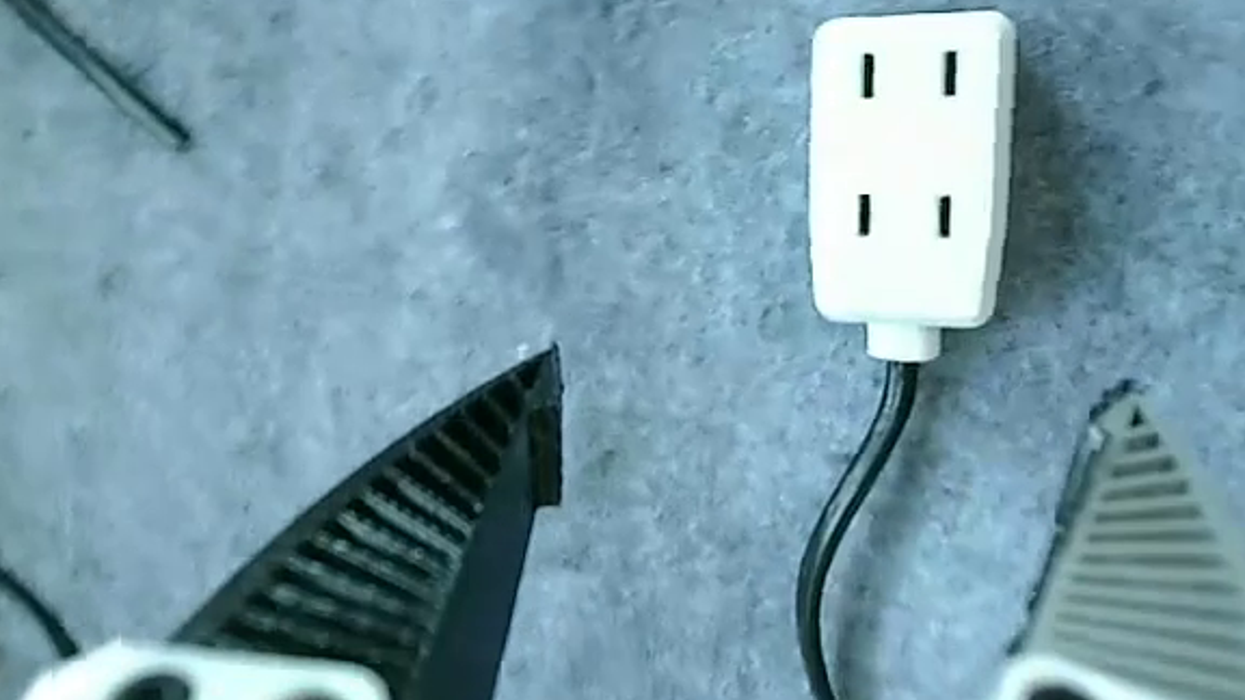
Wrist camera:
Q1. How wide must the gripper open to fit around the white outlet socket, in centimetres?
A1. 2.8 centimetres

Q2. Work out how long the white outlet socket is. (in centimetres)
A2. 4.5 centimetres

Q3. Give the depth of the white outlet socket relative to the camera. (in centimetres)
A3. 14.0 centimetres

